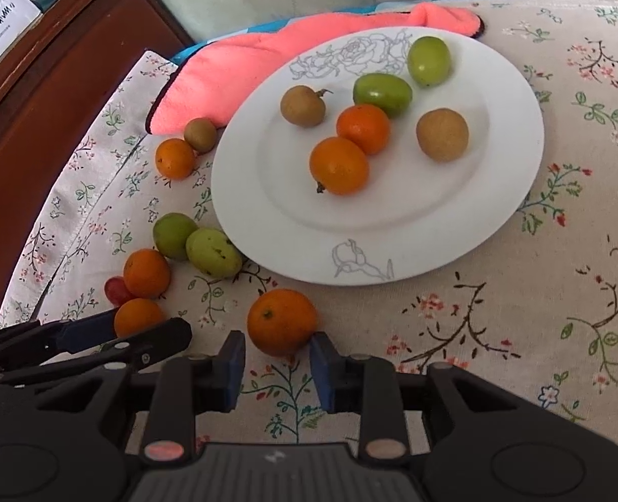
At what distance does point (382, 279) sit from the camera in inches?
6.29

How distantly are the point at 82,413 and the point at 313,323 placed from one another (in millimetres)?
109

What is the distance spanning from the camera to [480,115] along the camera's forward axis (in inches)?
7.36

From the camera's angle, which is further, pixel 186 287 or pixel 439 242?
pixel 186 287

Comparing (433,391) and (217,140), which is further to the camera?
(217,140)

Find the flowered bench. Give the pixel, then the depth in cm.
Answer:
[582,265], 13.7 cm

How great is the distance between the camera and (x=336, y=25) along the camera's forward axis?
0.886 feet

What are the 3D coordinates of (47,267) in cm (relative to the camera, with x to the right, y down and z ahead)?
(-26.2, 1.6, 31.3)

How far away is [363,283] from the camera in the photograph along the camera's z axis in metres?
0.162

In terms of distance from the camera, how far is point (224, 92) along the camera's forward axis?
284 mm

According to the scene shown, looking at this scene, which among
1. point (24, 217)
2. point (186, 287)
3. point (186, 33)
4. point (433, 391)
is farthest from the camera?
point (186, 33)

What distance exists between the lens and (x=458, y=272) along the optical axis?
16.1cm

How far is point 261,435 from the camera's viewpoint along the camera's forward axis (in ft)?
0.529

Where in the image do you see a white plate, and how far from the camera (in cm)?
(502, 194), 15.6 cm

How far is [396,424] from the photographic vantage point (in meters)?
0.066

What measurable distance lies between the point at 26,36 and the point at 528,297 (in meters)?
0.464

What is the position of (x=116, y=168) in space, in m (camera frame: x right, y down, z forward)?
(-0.200, -0.088, 0.352)

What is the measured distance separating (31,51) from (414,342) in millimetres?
424

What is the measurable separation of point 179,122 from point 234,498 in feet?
1.021
